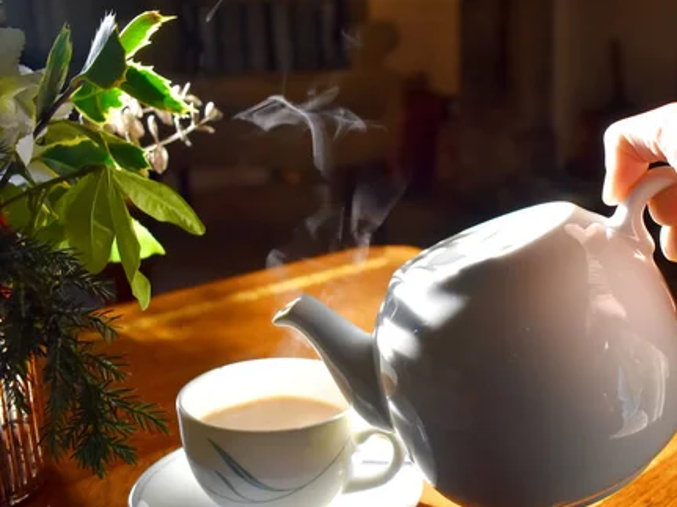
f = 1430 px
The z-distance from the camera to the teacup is 0.71 m.
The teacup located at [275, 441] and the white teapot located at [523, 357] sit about 0.15 m from each other.
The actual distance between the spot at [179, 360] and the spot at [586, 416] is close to 0.45 m.
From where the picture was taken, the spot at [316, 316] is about 0.71 m away.
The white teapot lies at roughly 0.63 m from the camera.
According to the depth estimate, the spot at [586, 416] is 0.64 m from the camera.
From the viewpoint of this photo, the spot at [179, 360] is 1.01 m away.
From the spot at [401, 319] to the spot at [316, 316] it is 0.07 m.
